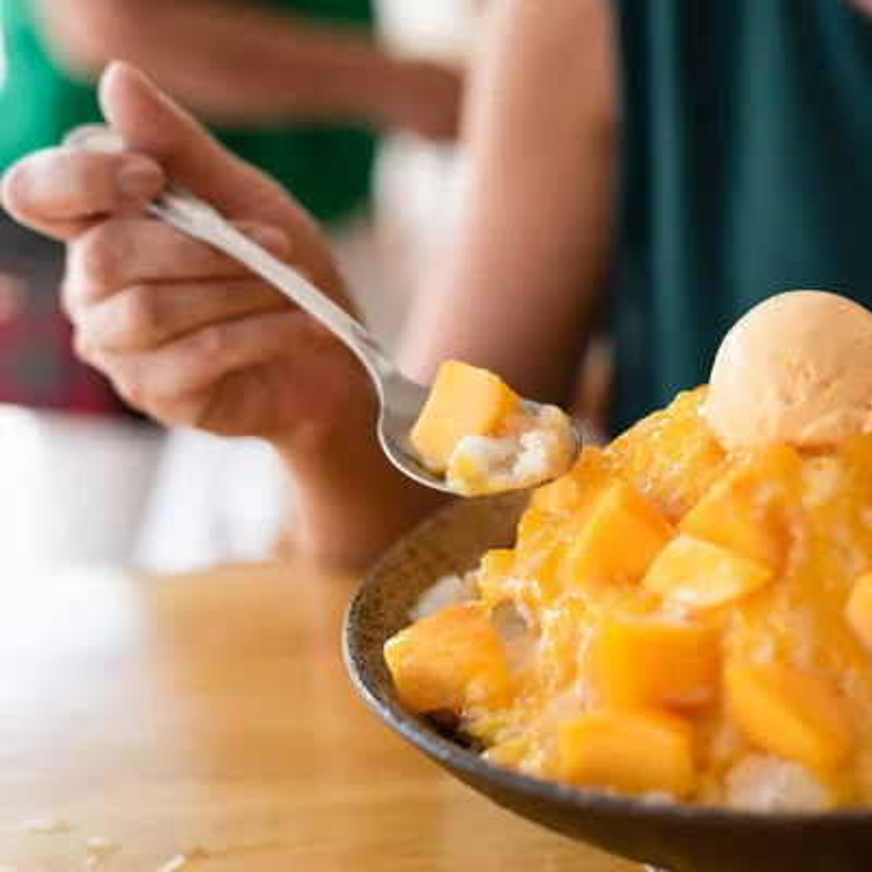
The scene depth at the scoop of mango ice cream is 45.6 centimetres.
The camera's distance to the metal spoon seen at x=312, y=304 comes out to 57.0 centimetres.
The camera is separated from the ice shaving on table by 43.6 centimetres.
